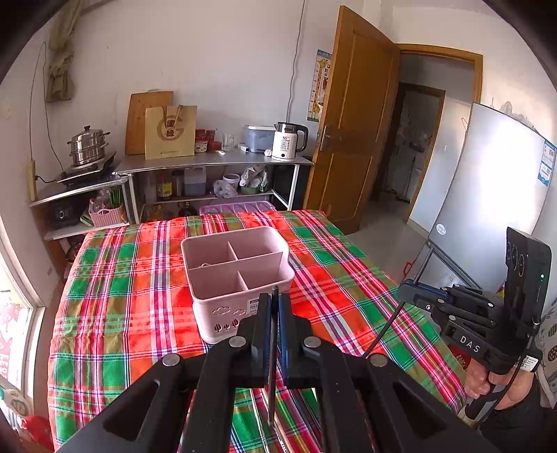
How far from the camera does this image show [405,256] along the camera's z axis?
1930 mm

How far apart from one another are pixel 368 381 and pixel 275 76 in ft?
5.750

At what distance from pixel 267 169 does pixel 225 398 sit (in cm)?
162.1

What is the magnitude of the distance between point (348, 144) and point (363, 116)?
0.874 feet

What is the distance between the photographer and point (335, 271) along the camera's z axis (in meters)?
0.487

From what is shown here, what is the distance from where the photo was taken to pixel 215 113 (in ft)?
4.113

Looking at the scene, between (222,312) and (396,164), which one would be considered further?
(396,164)

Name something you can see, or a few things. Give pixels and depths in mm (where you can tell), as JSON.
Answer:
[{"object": "pink basket", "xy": [237, 279], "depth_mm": 310}, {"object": "dark chopstick", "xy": [272, 366]}, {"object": "table", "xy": [115, 314], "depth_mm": 292}]

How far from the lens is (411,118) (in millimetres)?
2585

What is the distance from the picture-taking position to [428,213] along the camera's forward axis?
228.7cm

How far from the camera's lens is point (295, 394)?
0.825 ft

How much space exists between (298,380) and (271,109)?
170.7 centimetres

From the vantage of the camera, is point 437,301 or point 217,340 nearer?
point 437,301

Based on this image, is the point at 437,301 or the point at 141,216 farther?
the point at 141,216

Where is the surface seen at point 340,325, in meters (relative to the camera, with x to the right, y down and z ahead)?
(0.118, 0.150, 0.362)

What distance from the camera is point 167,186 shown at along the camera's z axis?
1.282 metres

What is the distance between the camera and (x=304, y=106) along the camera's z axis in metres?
1.479

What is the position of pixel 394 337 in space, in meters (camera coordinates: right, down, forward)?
(0.234, 0.185, 0.345)
